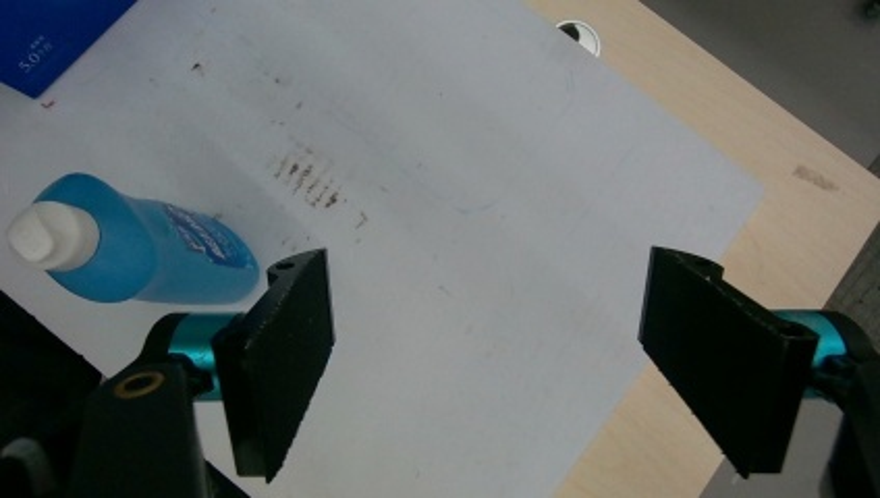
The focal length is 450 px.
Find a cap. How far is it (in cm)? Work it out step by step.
Location: (52, 233)
Endpoints: (42, 269), (63, 204)
Size in pixels = √((63 - 42)² + (269 - 204)²) = 68 px
True size ≈ 3.1 cm
Depth = focal length · true size / size in pixels = 450 · 3.1 / 68 = 20.5 cm
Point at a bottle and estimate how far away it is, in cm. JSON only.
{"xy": [121, 245], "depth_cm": 23.1}
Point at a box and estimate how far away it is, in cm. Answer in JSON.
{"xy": [50, 28], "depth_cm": 37.7}
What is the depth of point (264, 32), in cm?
42.3
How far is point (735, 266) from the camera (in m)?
0.434
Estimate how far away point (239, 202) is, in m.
0.404
